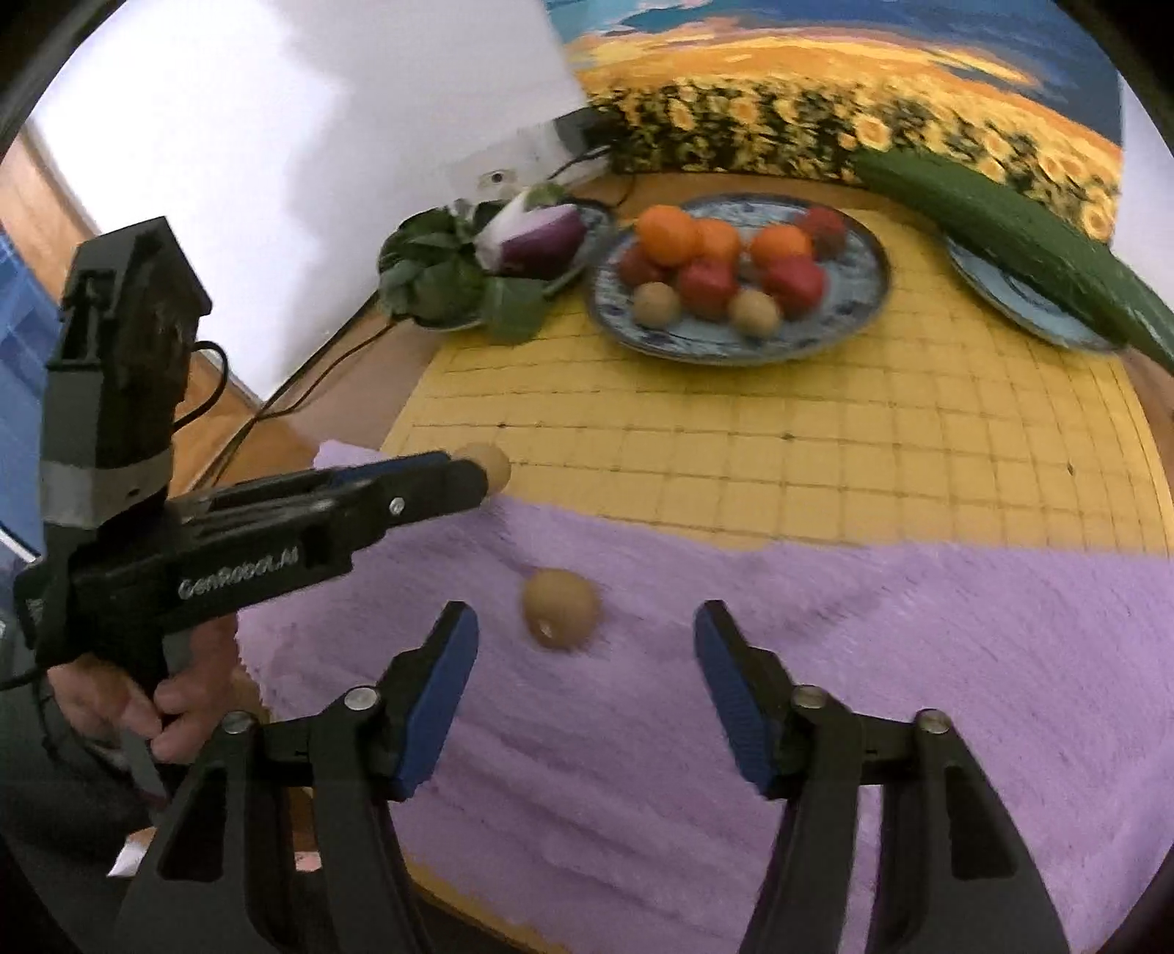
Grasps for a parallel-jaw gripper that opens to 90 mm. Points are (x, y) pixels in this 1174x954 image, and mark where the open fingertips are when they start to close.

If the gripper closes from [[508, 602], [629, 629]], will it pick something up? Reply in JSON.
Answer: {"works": true}

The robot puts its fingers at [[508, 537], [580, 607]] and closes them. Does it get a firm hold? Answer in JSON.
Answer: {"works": false, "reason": "finger_hits_object"}

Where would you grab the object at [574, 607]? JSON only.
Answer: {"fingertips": [[489, 587], [660, 631]]}

